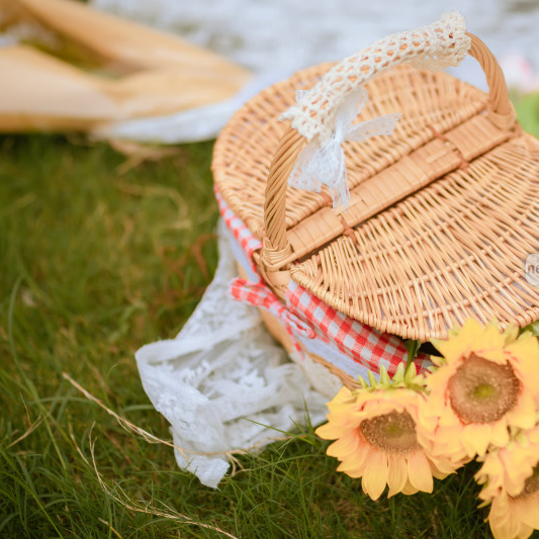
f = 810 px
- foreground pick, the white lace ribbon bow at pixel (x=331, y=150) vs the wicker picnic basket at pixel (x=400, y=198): white lace ribbon bow
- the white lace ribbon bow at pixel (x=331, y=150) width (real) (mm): 105
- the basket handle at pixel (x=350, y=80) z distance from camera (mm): 709
